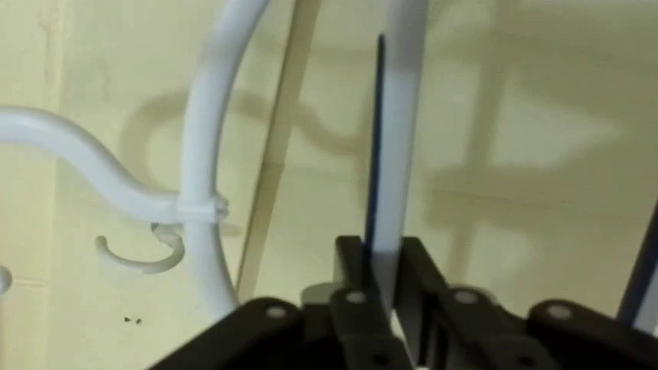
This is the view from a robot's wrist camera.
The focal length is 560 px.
Q1. depth of the spot at pixel (x=156, y=262)
A1. 10.0 in.

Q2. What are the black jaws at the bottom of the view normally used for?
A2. They are normally used to grasp and hold objects.

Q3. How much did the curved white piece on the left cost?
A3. The photo doesn't show a price, so I can't tell what it cost.

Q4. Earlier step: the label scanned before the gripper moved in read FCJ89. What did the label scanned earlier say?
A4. FCJ89

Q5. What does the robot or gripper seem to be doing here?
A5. It seems to be gripping or handling a white, hanger-like piece near a pale wall.

